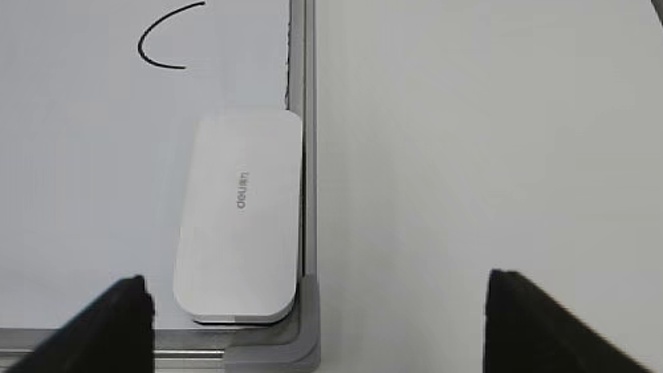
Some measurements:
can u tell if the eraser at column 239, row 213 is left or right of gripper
left

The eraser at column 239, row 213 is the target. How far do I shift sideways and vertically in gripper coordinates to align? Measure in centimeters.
3.8 centimeters left; 8.5 centimeters down

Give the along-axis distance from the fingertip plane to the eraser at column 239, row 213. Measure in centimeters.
21.0 centimeters

